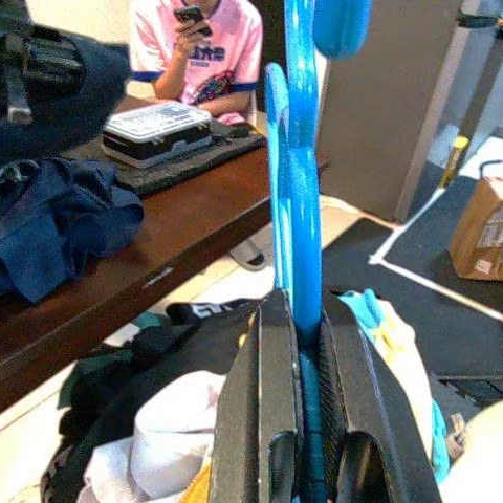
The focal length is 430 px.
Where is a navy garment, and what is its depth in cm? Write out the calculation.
Location: (29, 240)
Edge pixels: (0, 194), (60, 283)
Apparent size = √((60 − 0)² + (283 − 194)²) = 107 px
True size ≈ 9.9 cm
Depth = focal length × true size ÷ apparent size = 430 × 9.9 ÷ 107 = 39.8 cm
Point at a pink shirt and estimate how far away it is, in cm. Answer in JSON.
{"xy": [223, 67], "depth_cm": 136.8}
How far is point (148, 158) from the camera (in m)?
0.59
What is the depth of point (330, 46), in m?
0.08
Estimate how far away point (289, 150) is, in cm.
8.6
